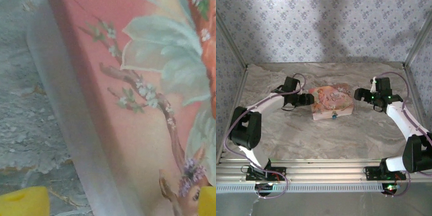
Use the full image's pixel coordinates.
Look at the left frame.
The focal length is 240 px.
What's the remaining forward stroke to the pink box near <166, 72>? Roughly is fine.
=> Approximately 3 centimeters.
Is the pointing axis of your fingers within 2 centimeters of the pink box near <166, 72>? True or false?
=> False.
